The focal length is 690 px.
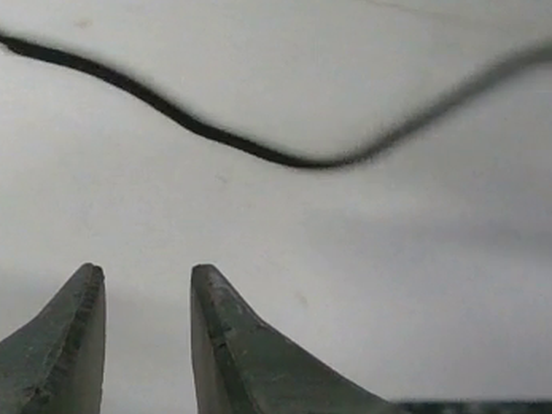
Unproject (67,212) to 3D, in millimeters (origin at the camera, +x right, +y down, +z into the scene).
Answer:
(-70, 2, 224)

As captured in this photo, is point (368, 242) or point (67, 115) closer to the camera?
point (67, 115)

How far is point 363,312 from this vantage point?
0.879ft

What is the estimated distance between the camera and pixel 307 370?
0.09 meters

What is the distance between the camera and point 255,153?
0.23m

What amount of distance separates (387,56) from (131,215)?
0.10m

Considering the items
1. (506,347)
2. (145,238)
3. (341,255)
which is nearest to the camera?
(145,238)

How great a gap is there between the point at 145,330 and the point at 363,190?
93 millimetres

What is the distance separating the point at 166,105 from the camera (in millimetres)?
217

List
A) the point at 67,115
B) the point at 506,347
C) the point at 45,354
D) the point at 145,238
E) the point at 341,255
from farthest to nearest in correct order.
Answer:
1. the point at 506,347
2. the point at 341,255
3. the point at 145,238
4. the point at 67,115
5. the point at 45,354

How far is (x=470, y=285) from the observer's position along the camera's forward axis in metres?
0.27

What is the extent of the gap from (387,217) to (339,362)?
62 mm

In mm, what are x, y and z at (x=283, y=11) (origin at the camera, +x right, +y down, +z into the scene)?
(2, -60, 214)

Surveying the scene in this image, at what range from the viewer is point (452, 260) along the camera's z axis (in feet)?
0.87

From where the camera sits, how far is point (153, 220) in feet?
0.76

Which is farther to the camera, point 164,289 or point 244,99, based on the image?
point 164,289

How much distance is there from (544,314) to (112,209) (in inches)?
6.79

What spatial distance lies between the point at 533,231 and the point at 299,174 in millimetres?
92

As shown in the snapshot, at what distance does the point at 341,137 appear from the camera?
9.29 inches

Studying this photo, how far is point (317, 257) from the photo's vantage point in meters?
0.25

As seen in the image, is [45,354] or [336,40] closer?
[45,354]

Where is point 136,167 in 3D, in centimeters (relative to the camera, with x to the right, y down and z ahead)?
(-4.7, -1.3, 22.3)

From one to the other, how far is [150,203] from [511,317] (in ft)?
0.49
